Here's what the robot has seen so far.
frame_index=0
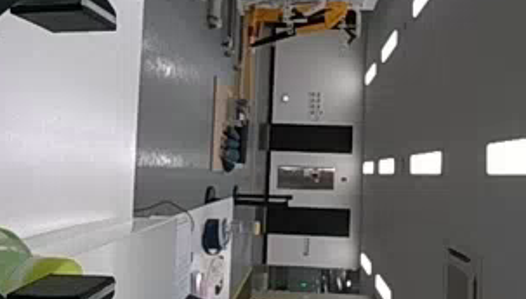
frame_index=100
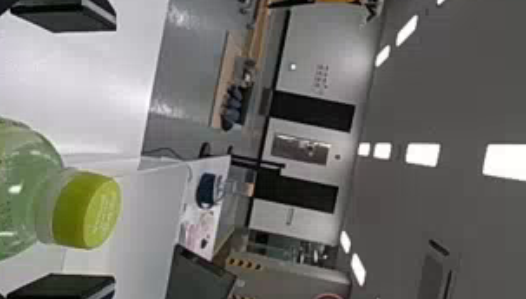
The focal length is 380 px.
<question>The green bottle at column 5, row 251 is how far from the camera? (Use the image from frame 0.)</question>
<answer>0.179 m.</answer>
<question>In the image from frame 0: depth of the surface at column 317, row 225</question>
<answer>6.406 m.</answer>
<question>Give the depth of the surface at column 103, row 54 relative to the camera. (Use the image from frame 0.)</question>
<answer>0.494 m.</answer>
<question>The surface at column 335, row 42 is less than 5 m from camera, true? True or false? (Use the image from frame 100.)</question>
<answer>False.</answer>
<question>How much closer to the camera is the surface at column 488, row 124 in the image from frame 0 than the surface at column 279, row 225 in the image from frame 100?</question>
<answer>5.426 m.</answer>
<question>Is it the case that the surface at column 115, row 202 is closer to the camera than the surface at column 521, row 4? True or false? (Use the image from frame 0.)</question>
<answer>True.</answer>
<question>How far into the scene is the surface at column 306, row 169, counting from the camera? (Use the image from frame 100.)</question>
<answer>7.947 m.</answer>
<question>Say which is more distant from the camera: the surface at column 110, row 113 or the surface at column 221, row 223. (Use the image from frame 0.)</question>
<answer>The surface at column 221, row 223.</answer>
